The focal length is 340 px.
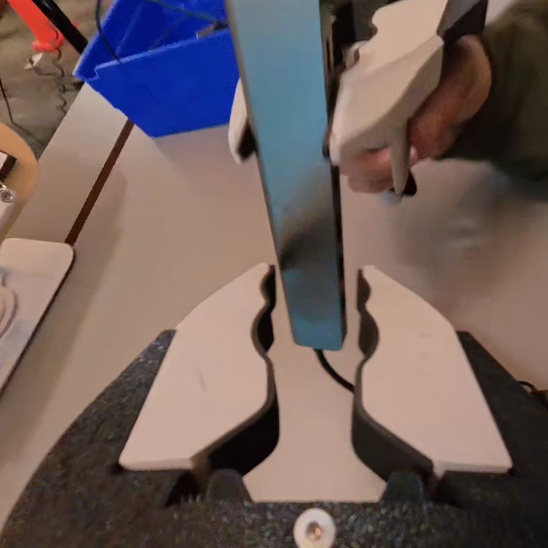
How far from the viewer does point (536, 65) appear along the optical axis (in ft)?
0.631

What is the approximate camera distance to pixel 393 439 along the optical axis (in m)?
0.061

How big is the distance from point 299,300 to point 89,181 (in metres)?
0.478

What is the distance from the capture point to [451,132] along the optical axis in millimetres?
204

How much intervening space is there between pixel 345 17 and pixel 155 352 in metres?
0.166

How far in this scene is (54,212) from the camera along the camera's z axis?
20.60 inches

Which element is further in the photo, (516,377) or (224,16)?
(224,16)

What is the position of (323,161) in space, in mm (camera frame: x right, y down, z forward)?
(17, -35, 111)

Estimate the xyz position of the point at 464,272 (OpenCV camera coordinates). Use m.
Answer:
(0.150, 0.000, 0.250)

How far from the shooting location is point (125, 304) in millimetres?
384

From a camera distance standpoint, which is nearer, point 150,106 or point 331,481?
point 331,481

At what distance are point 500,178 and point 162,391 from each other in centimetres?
31.1

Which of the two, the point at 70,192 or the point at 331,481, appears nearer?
the point at 331,481

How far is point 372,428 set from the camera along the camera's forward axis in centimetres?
6.5

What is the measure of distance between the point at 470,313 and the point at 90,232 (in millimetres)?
445

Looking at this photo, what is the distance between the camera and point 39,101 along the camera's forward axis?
103.34 inches

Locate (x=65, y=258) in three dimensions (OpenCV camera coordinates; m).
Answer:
(-0.248, -0.015, 0.457)

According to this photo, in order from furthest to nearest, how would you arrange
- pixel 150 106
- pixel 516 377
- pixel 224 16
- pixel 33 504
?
pixel 224 16 > pixel 150 106 > pixel 516 377 > pixel 33 504

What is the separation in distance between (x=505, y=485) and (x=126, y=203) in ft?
1.594

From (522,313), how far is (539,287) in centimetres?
2.4

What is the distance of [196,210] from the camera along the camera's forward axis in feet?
1.338

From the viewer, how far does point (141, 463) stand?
63mm

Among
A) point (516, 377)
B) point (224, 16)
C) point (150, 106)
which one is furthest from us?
point (224, 16)
